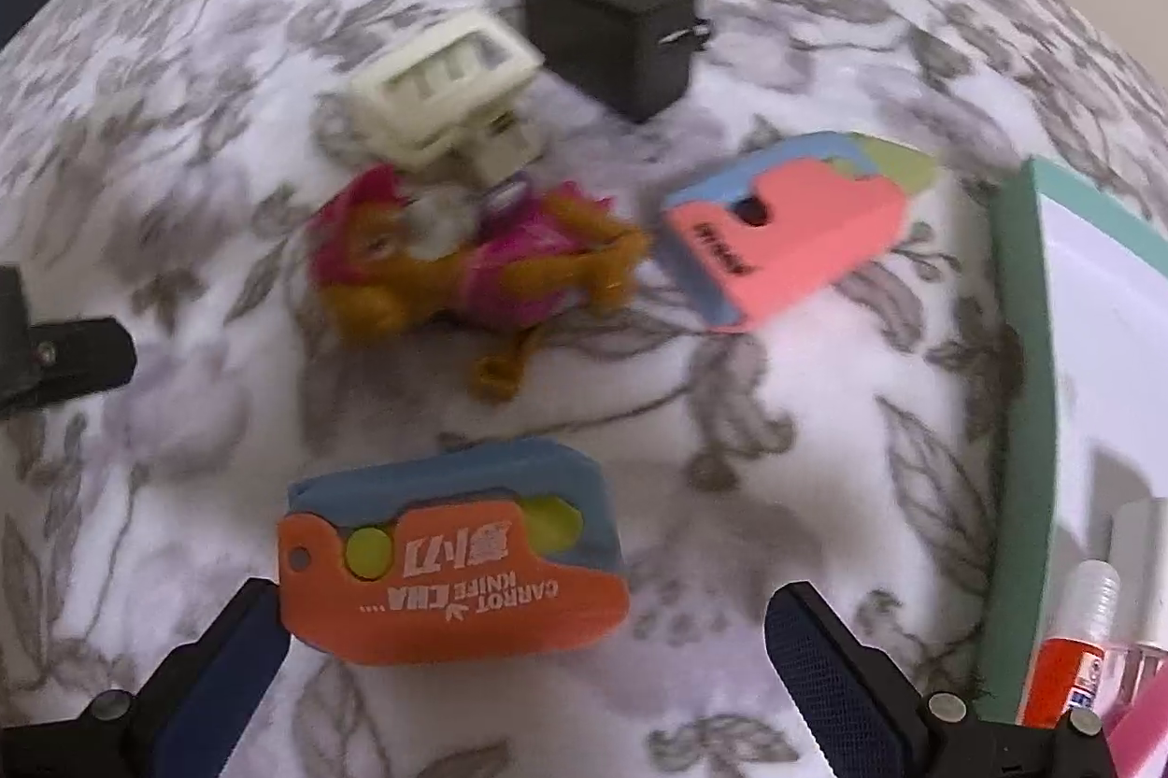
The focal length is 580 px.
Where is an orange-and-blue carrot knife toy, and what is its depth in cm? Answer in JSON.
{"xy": [453, 561], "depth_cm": 9.7}
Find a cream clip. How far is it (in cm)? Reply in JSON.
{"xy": [444, 90], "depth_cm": 13.9}
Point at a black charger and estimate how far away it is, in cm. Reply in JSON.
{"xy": [612, 24], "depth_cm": 12.9}
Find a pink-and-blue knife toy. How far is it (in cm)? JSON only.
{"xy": [785, 234], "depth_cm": 12.1}
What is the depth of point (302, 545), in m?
0.10
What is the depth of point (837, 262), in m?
0.12
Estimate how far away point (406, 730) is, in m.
0.12
